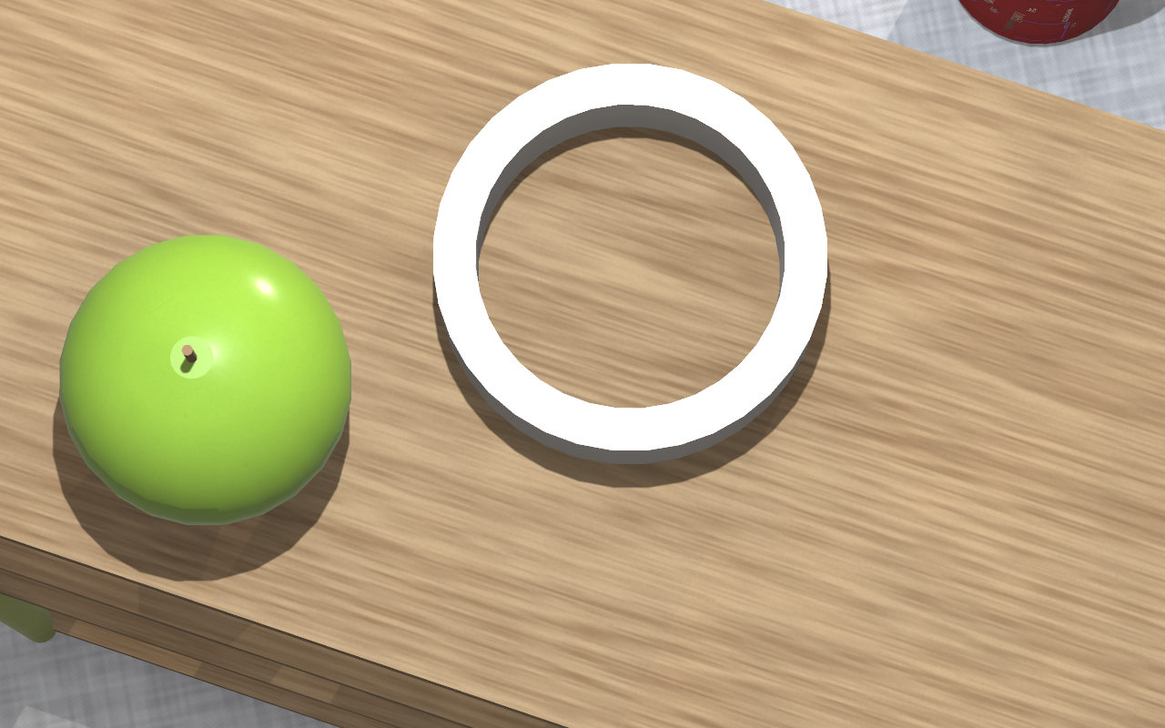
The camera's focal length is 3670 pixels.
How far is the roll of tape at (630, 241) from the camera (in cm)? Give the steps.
Real size ≈ 9.9 cm
Opposite edges: (630, 64), (630, 463)
Apparent size = 463 - 64 = 399 px
Depth = focal length · real size / apparent size = 3670 · 9.9 / 399 = 91.1 cm
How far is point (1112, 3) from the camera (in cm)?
135.3
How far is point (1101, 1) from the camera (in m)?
1.332
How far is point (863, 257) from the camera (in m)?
0.924
